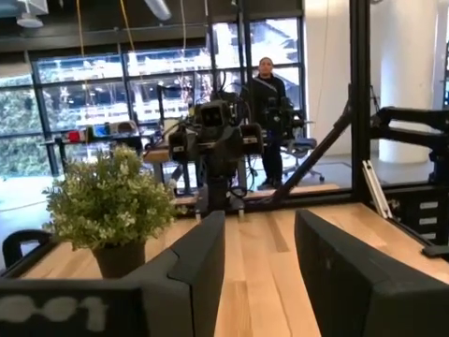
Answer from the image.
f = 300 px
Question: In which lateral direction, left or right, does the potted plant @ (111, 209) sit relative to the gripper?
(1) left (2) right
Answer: (1)

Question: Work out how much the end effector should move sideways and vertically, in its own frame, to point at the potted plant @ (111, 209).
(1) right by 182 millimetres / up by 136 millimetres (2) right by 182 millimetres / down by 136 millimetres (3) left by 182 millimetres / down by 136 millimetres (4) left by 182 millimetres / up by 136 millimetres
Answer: (3)

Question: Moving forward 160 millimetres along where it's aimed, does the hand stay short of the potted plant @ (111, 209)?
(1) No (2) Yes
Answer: (2)

